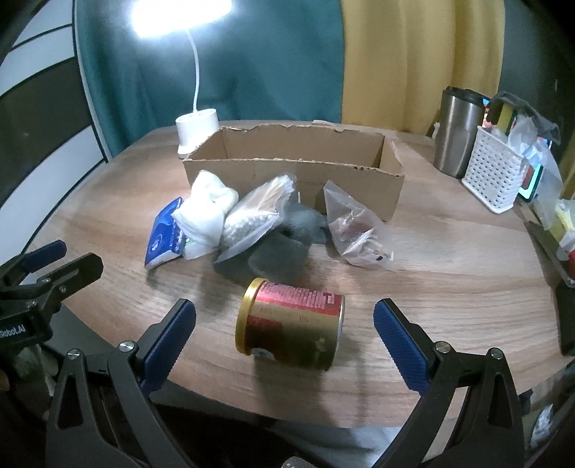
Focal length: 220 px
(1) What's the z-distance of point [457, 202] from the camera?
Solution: Roughly 10.6 in.
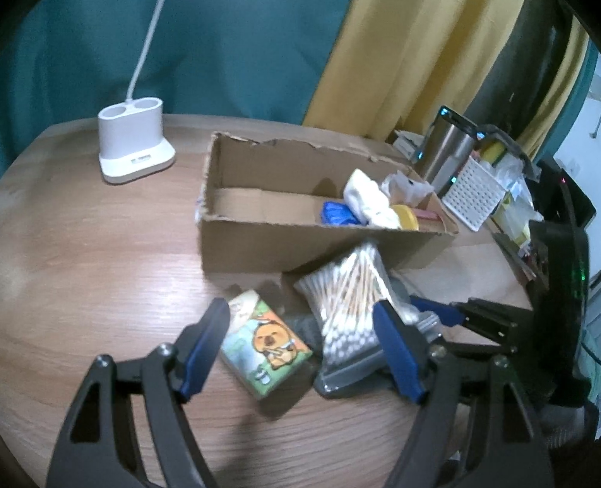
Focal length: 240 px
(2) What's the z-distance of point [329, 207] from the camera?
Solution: Roughly 9.9 in.
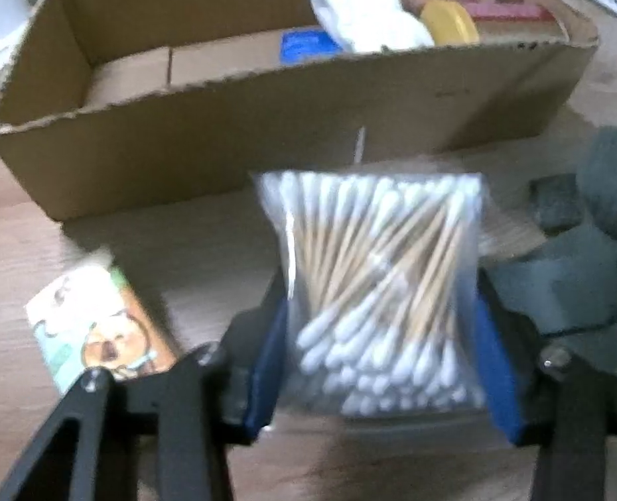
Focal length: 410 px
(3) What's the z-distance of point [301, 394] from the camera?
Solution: Roughly 3.9 in.
